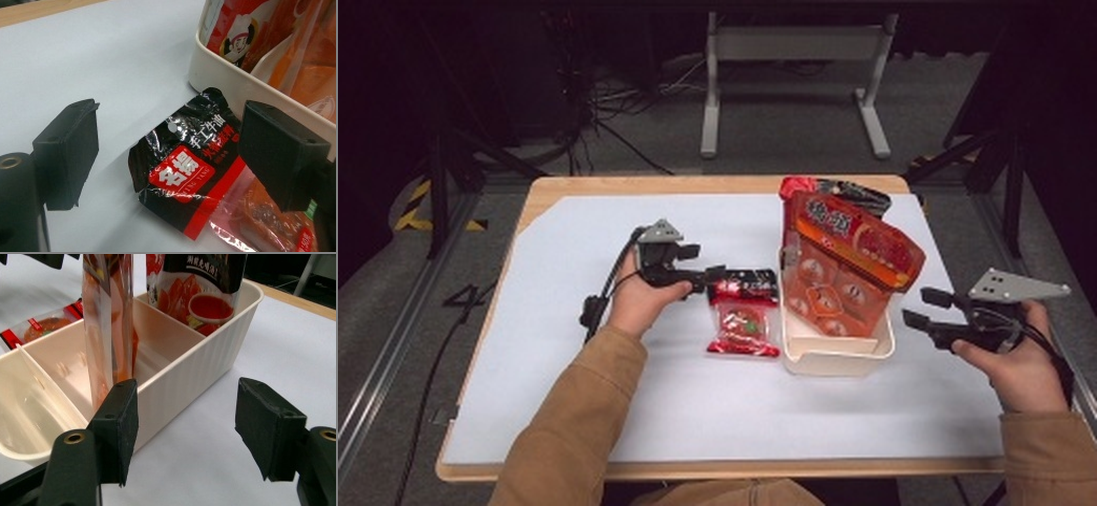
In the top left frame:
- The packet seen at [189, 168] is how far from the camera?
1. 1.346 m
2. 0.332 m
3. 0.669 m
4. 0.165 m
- 4
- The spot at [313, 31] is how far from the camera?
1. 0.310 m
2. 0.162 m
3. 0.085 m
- 2
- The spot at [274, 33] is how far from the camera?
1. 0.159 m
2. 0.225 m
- 2
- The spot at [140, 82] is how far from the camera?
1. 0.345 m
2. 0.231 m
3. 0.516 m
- 2
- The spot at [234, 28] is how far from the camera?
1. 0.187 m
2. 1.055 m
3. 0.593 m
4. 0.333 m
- 1
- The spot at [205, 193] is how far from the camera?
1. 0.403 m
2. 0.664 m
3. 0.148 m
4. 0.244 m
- 3
